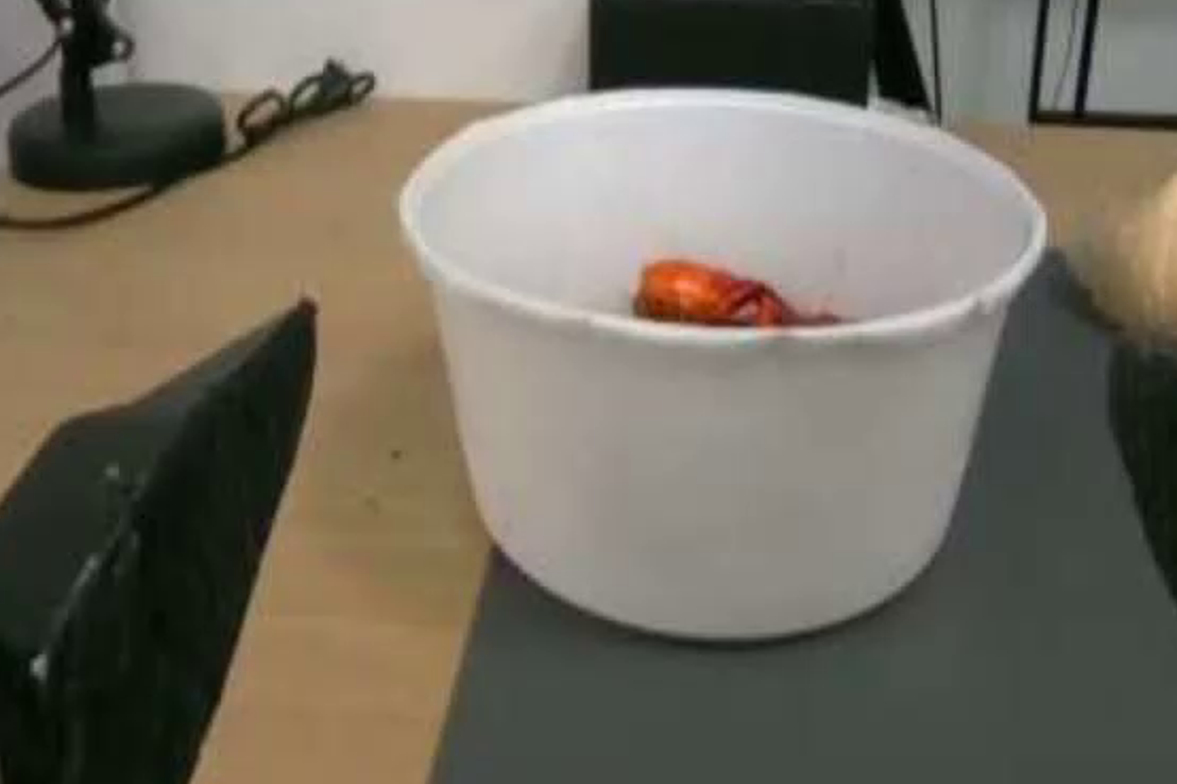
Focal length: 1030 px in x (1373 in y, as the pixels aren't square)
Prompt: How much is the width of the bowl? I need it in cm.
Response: 17.4 cm

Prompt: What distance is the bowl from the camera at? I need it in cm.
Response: 28.5 cm

